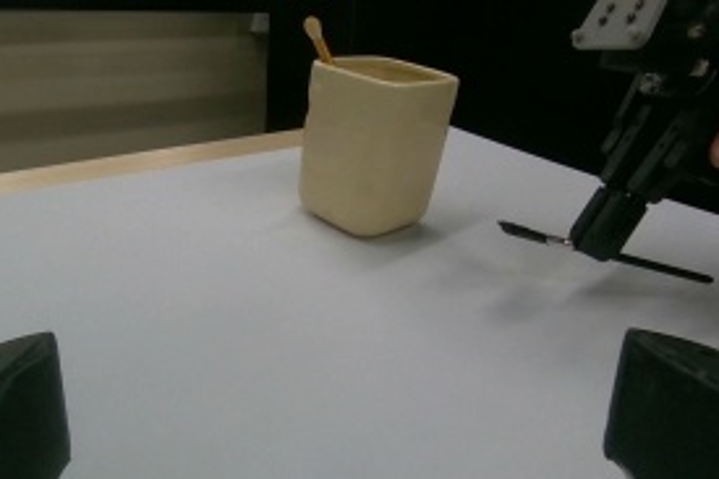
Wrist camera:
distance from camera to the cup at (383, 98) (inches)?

It's 14.0 in away.

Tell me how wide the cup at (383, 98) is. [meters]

It's about 0.100 m across.

